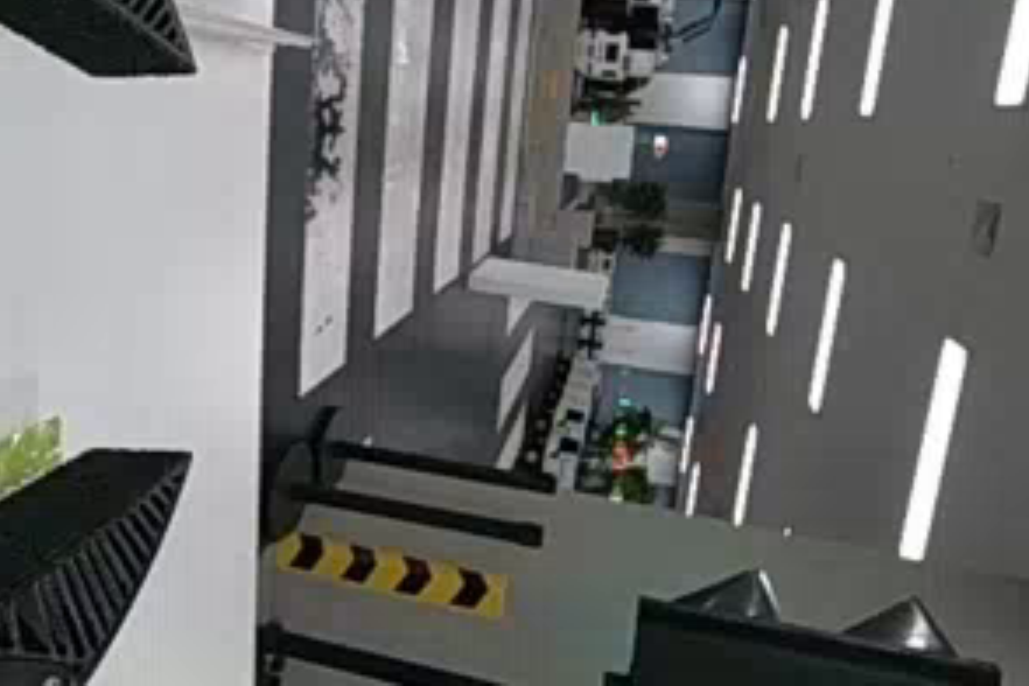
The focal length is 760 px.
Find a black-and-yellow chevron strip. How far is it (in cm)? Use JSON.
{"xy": [428, 582], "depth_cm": 244.6}
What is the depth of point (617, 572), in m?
2.609
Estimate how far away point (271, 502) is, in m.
2.437
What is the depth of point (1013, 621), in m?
2.451
